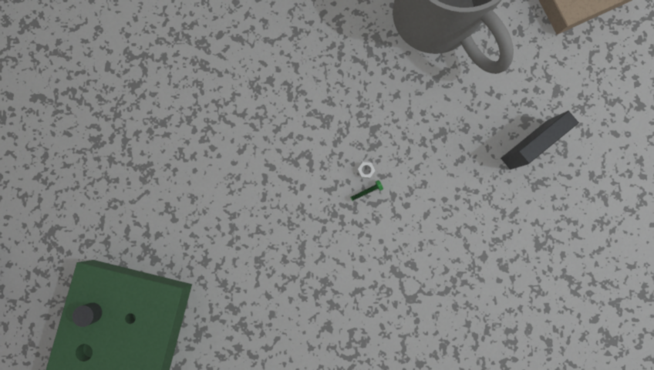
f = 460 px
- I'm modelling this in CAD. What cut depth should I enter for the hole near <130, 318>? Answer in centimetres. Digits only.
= 1.5
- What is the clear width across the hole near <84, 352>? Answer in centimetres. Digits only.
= 1.3
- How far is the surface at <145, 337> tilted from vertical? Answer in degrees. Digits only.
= 90
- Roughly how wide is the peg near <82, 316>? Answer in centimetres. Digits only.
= 1.6
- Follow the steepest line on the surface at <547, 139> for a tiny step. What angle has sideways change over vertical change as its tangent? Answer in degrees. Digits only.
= 90
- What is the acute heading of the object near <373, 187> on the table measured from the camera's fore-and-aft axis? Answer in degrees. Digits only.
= 62
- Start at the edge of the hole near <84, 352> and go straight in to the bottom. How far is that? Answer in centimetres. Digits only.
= 1.1
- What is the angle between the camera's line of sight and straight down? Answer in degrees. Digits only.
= 5
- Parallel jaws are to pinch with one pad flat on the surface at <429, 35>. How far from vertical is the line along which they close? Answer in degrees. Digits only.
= 88
